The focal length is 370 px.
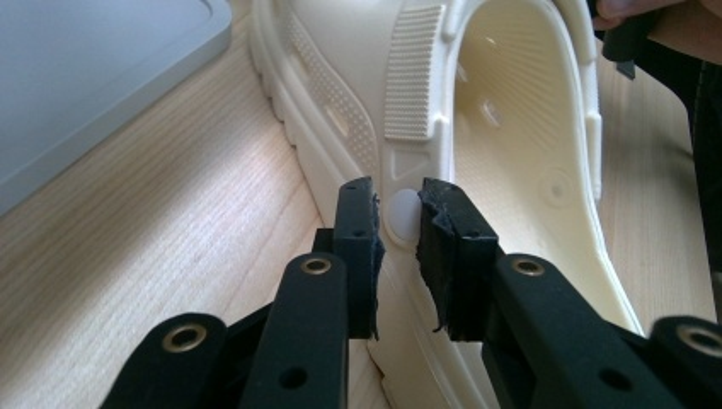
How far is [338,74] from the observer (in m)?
0.140

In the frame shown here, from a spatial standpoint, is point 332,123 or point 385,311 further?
point 332,123

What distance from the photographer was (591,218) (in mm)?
147

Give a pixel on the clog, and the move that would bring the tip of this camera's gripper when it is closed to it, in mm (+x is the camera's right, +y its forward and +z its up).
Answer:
[511,128], offset (60, 60, 37)

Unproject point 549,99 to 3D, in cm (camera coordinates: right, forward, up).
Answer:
(7.8, 15.2, 4.3)

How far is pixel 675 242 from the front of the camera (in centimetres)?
25.7

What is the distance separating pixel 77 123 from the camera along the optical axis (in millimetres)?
138

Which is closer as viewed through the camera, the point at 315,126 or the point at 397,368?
the point at 397,368

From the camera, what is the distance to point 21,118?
132 mm

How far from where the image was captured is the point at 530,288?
6.7 centimetres

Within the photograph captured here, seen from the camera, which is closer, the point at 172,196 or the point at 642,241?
the point at 172,196

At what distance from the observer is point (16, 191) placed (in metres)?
0.125

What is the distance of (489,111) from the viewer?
0.586 ft

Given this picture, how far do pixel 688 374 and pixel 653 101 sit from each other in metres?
0.406

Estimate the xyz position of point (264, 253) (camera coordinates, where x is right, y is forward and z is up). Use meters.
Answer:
(-0.039, 0.149, -0.020)

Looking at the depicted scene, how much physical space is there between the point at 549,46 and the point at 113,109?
0.170m

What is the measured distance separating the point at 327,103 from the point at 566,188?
105 millimetres

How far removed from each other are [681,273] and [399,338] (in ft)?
0.784
